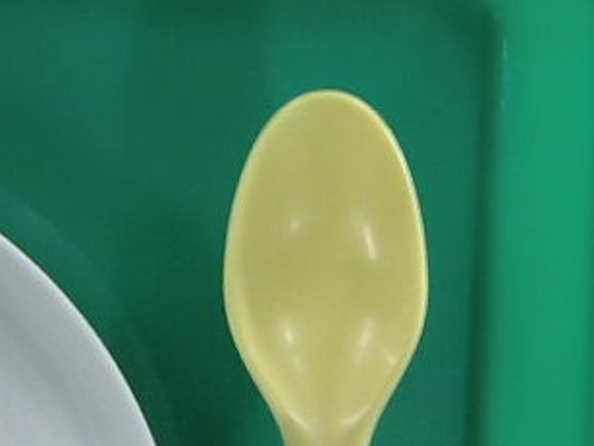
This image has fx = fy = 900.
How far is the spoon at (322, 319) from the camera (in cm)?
15.2
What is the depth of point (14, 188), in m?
0.178
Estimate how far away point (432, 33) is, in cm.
18.6
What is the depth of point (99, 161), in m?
0.179
